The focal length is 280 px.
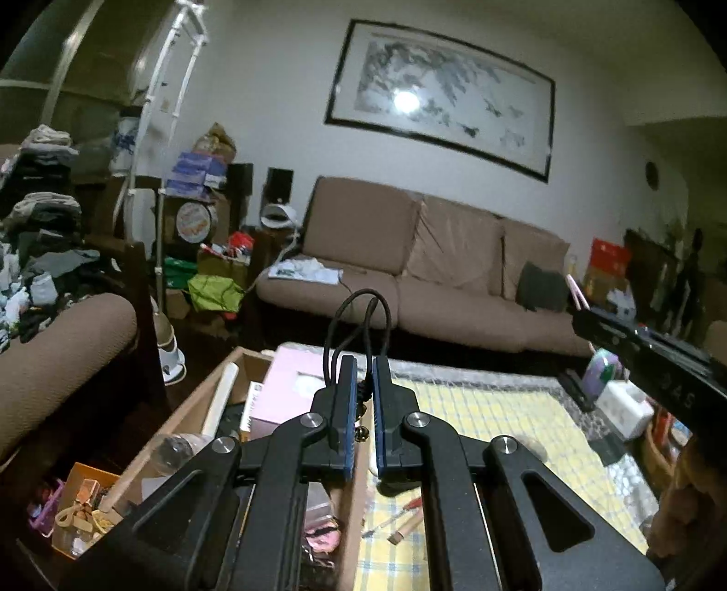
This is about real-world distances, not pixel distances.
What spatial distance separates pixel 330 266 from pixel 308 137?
3.102 feet

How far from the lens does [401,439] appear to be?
7.4cm

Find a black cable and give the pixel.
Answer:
(360, 313)

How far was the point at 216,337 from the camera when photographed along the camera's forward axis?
51.95 inches

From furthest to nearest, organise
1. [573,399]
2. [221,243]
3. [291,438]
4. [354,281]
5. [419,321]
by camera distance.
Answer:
[221,243], [354,281], [419,321], [573,399], [291,438]

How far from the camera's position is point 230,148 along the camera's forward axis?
1617mm

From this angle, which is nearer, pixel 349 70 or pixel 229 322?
pixel 229 322

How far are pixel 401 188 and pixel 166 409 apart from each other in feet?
5.850

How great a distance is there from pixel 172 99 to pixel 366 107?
4.312 feet

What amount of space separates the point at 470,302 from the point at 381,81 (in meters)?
1.599

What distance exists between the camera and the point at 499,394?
0.607m

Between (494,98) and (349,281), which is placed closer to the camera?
(349,281)

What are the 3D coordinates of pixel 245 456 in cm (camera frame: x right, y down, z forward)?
(-3.2, 4.4, 6.4)

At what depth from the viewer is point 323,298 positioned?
1128 millimetres

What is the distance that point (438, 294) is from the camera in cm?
138.2

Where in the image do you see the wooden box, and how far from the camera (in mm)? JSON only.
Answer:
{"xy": [204, 401], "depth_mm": 323}

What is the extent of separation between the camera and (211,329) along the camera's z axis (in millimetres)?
1305

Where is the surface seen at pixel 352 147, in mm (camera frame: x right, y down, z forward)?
(-71, -984, 1712)

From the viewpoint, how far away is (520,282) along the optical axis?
1558mm
